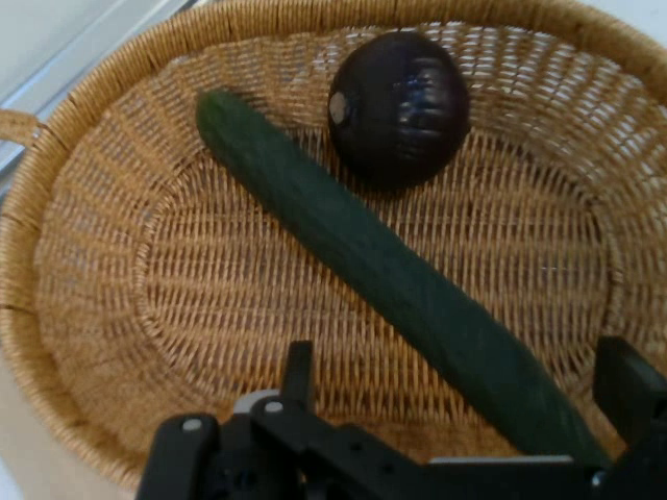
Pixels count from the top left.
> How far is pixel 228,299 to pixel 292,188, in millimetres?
81 millimetres
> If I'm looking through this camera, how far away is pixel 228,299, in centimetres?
36.5 centimetres
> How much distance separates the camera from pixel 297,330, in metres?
0.351 metres
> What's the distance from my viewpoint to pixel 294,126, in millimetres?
396 millimetres
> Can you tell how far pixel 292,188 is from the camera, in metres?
0.329 metres
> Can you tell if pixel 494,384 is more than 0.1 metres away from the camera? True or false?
True
